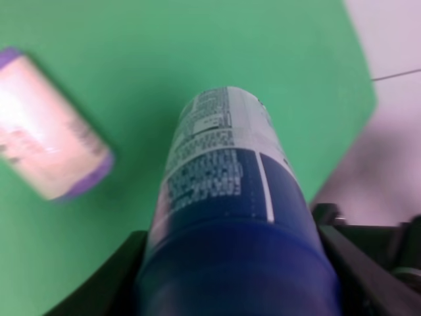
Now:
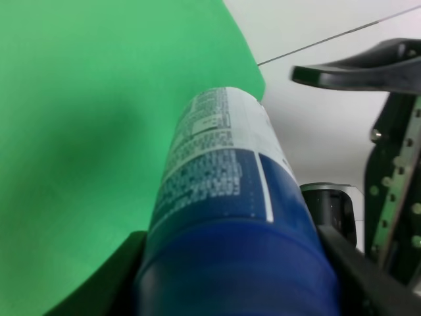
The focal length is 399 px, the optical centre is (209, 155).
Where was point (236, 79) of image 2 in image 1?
[347, 94]
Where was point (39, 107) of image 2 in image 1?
[163, 103]
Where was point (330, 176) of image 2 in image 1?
out of view
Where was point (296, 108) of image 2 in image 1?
[407, 130]
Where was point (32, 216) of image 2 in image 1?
[144, 203]
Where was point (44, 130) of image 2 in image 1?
[165, 124]
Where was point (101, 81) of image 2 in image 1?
[219, 84]
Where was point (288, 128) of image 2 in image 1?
[394, 150]
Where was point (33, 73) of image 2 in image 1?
[162, 71]
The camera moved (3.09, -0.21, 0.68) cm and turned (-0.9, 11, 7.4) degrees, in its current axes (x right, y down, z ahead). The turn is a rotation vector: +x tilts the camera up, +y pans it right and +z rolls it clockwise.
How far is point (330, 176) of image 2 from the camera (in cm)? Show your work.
Same point in image 1: out of view, so can't triangulate
Depth by eye ≈ 81.5 cm
